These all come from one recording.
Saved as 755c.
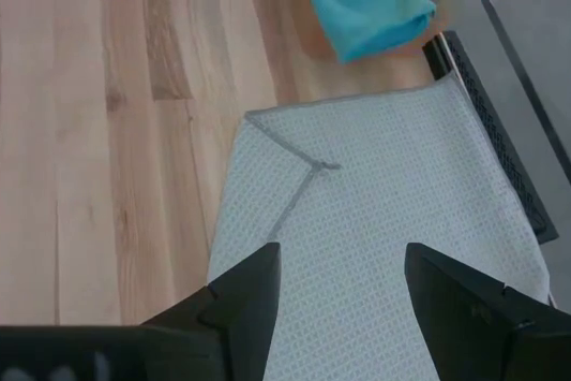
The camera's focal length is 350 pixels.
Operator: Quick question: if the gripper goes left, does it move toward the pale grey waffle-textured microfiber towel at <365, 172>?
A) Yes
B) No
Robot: B
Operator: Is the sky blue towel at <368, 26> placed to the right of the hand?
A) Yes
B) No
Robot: A
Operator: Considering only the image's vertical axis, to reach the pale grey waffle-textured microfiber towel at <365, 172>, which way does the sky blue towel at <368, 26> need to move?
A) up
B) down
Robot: B
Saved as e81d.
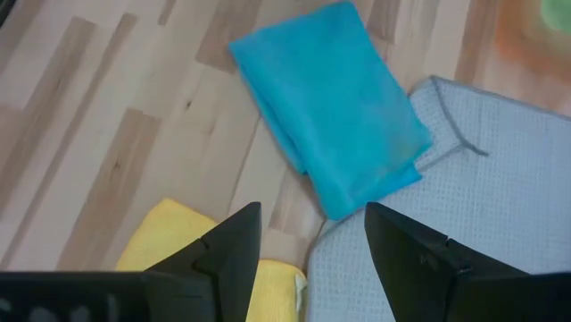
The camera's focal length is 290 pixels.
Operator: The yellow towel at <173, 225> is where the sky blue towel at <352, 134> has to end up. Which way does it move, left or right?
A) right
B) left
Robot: B
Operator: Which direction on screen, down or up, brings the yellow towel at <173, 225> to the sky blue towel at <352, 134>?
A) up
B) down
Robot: A
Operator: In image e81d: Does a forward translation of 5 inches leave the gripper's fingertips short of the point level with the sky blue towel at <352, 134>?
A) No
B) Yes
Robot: B
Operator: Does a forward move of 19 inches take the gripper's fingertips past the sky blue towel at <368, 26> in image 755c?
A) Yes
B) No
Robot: A
